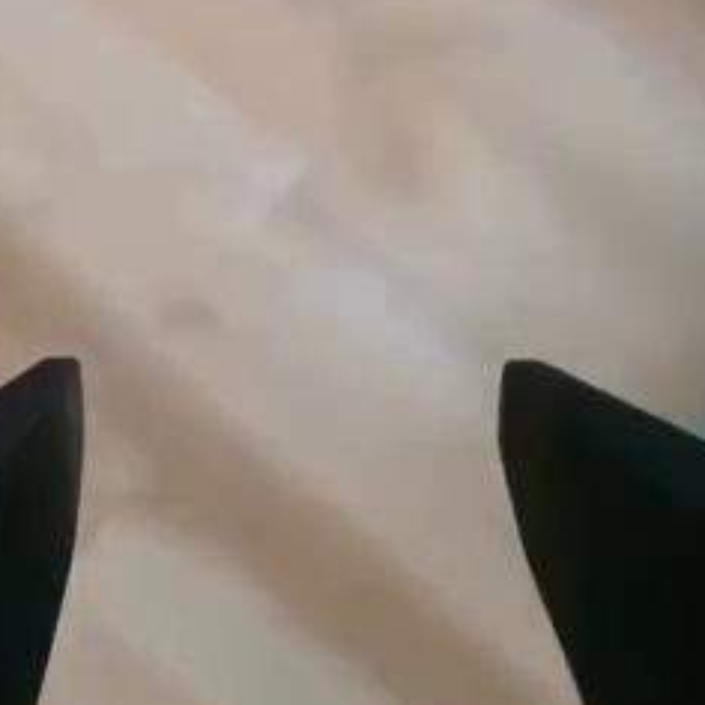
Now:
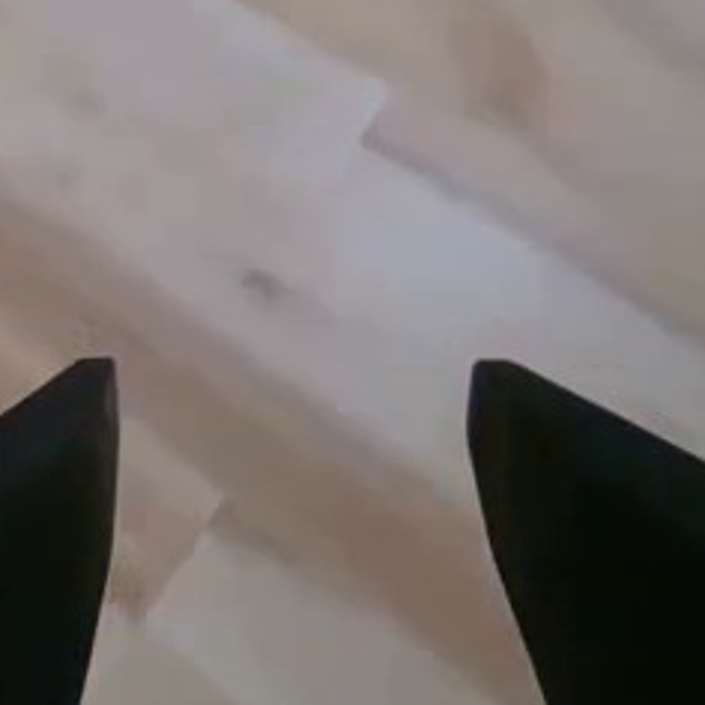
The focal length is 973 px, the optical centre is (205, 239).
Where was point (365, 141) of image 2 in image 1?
[284, 205]
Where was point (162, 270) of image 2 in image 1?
[112, 293]
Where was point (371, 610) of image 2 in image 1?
[247, 577]
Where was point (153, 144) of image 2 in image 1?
[115, 190]
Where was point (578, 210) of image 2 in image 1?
[441, 278]
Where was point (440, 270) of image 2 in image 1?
[330, 315]
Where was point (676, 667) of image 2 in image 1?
on the gripper
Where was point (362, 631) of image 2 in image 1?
[239, 592]
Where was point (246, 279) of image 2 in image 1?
[178, 307]
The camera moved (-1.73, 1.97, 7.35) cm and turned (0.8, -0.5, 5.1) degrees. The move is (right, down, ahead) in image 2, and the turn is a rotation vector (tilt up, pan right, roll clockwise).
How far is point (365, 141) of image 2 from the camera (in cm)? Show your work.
Same point in image 1: (284, 205)
Lens distortion: small
With the camera's turn undone = (284, 205) rotated by (-0.8, 0.5, -5.1) degrees = (290, 211)
Parallax in x = 290 − 365 = -75 px
Pixels from centre = 290 − 205 = 85 px
Depth = (focal length × move right − pixels from centre × move ahead) / parallax = (973 × (-1.73) − 85 × 7.35) / (-75) = (-1683.29 − 624.75) / (-75) = -2308.04 / (-75) = 30.8 cm
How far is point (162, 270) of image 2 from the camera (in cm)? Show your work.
Same point in image 1: (112, 293)
Lens distortion: small
With the camera's turn undone = (112, 293) rotated by (-0.8, 0.5, -5.1) degrees = (126, 314)
Parallax in y = 314 − 270 = 44 px
Pixels from centre = 314 − 239 = 75 px
Depth = (focal length × move down − pixels from centre × move ahead) / parallax = (973 × 1.97 − 75 × 7.35) / 44 = (1916.81 − 551.25) / 44 = 1365.56 / 44 = 31.0 cm
